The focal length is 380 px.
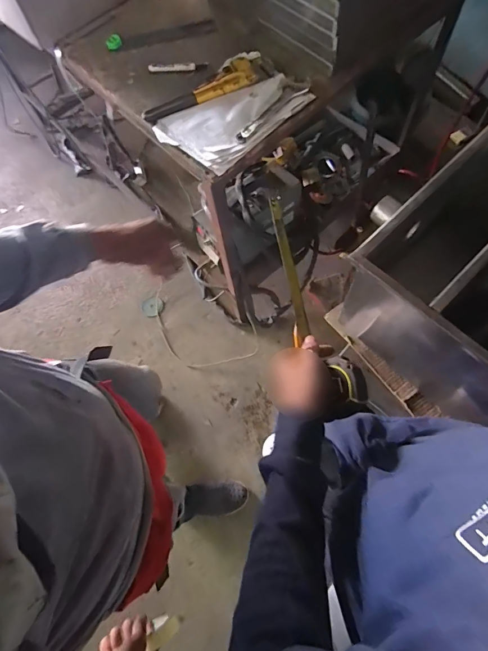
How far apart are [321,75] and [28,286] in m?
0.773

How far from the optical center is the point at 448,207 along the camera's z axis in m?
0.718

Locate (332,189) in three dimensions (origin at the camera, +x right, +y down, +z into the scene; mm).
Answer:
(325, -501, 1393)

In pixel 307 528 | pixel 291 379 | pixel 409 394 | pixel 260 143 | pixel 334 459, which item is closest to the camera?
pixel 307 528

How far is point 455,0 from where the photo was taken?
35.79 inches

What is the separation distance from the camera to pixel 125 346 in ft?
4.833

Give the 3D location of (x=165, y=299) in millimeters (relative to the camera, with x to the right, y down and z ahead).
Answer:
(-320, -104, 1537)

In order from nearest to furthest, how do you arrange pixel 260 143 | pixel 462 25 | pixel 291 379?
pixel 291 379, pixel 260 143, pixel 462 25

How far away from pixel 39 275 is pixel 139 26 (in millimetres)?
918

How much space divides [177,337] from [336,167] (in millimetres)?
867

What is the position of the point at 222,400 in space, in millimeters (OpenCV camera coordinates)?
(-76, 271, 1369)

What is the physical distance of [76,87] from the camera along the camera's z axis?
5.460 feet

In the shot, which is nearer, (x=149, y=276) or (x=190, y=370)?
(x=190, y=370)

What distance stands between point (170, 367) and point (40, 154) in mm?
1227

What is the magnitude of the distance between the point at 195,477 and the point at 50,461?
1.081m

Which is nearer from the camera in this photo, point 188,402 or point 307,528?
point 307,528

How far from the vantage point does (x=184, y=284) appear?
1537mm

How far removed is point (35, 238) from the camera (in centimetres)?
44.8

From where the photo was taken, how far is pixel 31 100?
1655 mm

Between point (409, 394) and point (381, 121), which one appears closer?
point (409, 394)

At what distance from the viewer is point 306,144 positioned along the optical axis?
1409mm

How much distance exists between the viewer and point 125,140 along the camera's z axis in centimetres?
168.2

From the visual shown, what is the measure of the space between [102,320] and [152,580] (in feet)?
3.844
